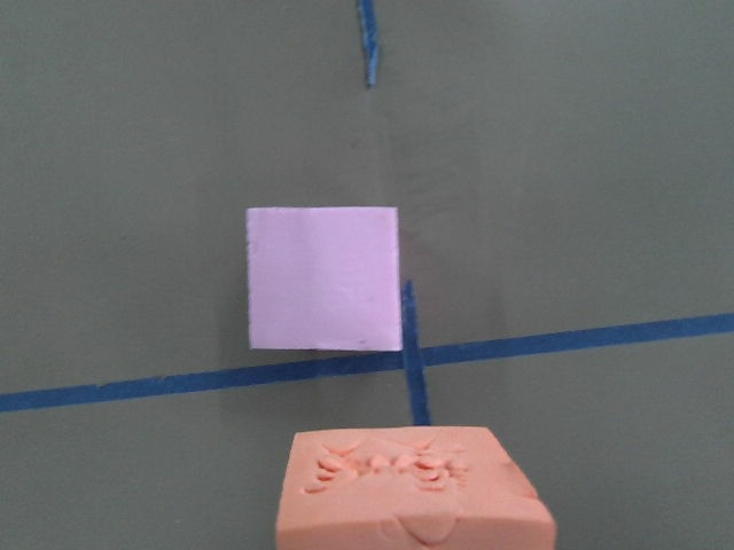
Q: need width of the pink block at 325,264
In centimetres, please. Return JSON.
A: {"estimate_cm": 6.2}
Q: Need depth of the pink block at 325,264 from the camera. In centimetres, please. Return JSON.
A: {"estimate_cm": 21.9}
